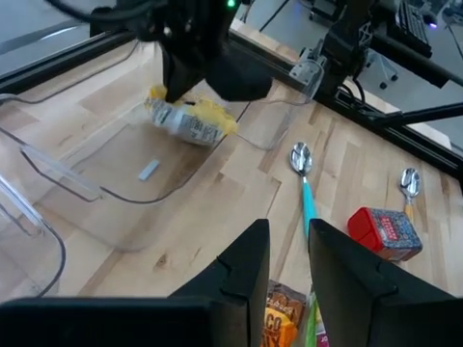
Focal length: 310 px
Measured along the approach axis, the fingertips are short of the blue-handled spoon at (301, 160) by 39.5cm.
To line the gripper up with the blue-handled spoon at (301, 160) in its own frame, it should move 5.3cm right and 9.5cm down.
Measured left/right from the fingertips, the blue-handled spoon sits 5.3cm right.
